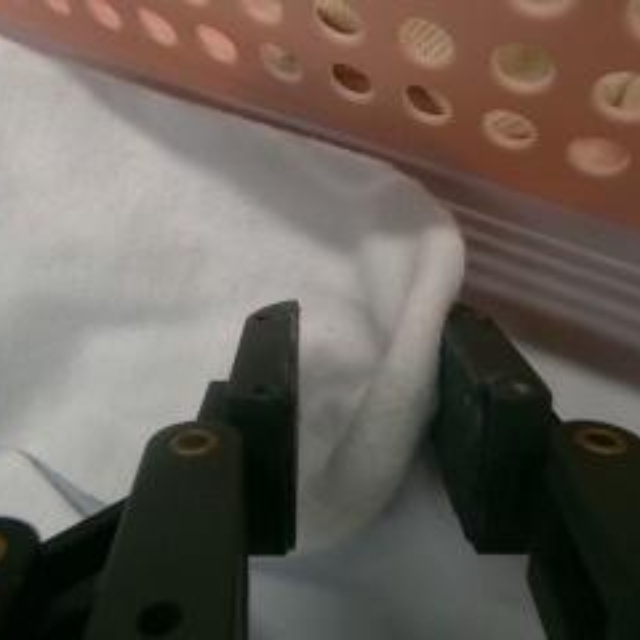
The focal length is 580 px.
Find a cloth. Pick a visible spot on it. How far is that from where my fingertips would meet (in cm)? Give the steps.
Where the fingertips would meet: pixel (361, 353), depth ≈ 11.2 cm
Cloth: pixel (36, 228), depth ≈ 11.0 cm
Forward = object depth - fingertip depth = 11.0 - 11.2 = -0.2 cm
Right of the fingertips ≈ -6.2 cm
Down from the fingertips ≈ -2.4 cm
Total distance = √(forward² + right² + down²) = √((-0.2)² + (-6.2)² + (-2.4)²) = 6.7 cm
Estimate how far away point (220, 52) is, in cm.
11.8
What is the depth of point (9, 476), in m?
0.103
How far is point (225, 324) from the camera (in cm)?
10.1
